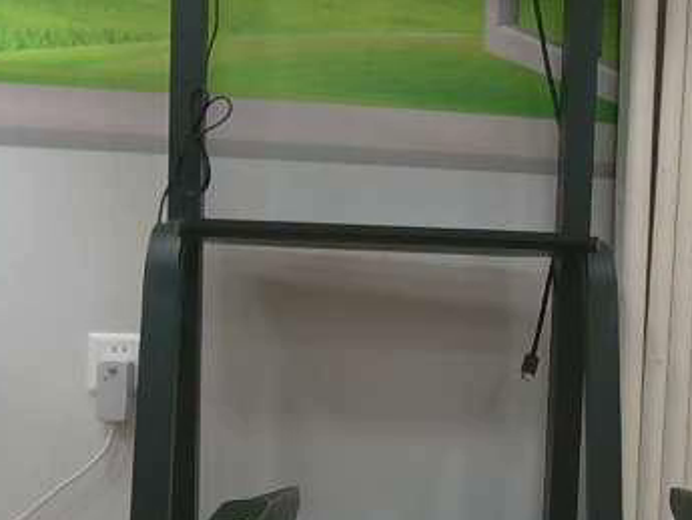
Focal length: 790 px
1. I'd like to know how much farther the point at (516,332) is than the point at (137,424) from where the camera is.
~12.1 inches.
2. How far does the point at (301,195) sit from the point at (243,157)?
~3.9 inches.
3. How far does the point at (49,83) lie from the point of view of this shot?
~46.1 inches.
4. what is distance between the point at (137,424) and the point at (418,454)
~18.5 inches.
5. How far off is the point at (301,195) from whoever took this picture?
~46.9 inches.
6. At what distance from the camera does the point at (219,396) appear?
~46.5 inches.
